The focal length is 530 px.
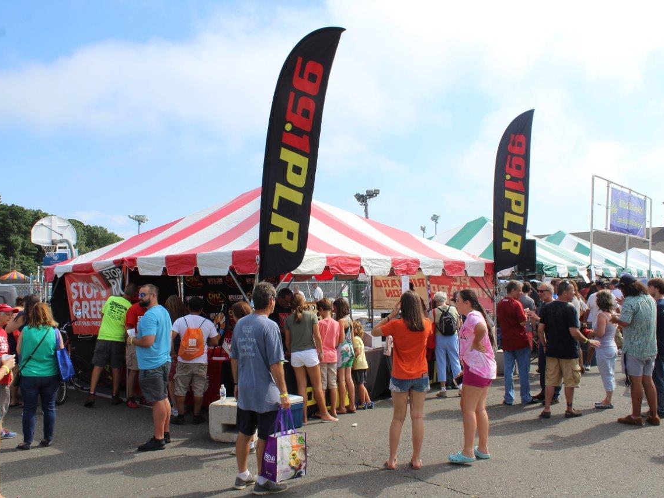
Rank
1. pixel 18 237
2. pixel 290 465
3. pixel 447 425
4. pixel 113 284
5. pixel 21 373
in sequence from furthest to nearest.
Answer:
1. pixel 18 237
2. pixel 113 284
3. pixel 447 425
4. pixel 21 373
5. pixel 290 465

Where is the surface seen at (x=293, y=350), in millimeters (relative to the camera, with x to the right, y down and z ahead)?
(-476, 1253, 6561)

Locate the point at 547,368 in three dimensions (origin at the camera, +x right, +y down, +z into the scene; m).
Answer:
(2.81, 1.56, 7.02)

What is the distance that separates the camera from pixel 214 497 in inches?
169

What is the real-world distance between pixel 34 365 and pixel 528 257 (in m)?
9.08

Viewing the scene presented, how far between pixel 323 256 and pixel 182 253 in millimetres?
2043

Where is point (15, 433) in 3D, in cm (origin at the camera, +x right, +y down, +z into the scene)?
(-377, 220, 627)

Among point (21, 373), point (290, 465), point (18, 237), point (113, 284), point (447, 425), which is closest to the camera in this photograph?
point (290, 465)

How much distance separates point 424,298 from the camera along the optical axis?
1228cm

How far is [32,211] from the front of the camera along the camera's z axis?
71.7 metres

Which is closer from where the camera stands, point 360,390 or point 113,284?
point 360,390

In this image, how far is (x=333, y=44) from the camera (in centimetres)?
674

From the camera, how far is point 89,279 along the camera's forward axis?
31.2 ft

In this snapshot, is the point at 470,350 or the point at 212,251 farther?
the point at 212,251

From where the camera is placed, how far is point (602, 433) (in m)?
6.13

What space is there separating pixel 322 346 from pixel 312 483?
212 centimetres

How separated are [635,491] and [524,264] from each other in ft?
22.7

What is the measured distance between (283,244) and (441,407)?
10.6ft

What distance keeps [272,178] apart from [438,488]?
12.9 ft

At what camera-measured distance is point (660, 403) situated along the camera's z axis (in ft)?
22.1

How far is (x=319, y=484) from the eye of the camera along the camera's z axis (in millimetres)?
4616

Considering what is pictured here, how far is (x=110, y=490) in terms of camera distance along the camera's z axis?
14.8ft

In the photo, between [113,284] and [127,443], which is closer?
[127,443]
